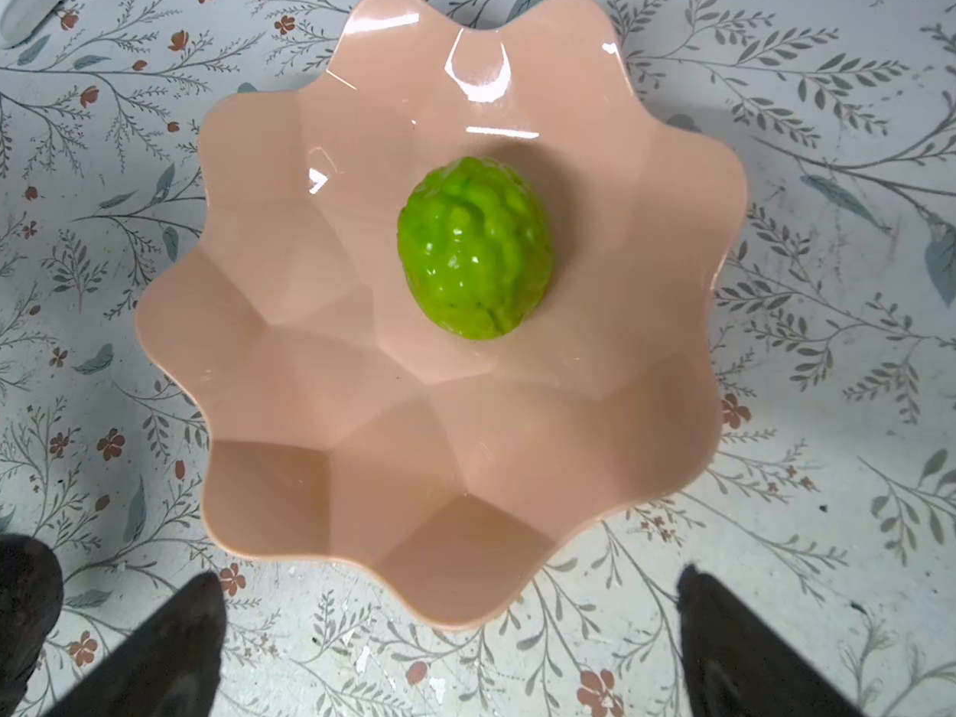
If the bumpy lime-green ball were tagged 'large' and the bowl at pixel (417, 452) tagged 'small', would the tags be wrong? yes
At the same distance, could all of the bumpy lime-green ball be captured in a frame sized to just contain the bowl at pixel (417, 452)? yes
